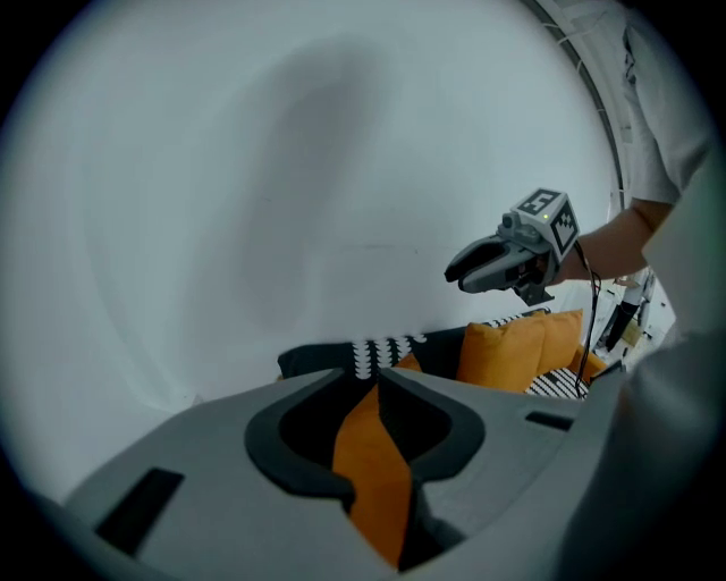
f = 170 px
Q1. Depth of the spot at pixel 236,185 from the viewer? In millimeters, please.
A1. Roughly 266 mm.

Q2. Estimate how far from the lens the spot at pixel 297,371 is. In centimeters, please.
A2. Depth: 43.1 cm.

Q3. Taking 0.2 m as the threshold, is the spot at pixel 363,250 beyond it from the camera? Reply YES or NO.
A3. YES

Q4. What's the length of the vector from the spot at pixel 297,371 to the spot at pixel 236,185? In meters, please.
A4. I'd say 0.470 m.

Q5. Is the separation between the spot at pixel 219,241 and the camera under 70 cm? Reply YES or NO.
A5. YES

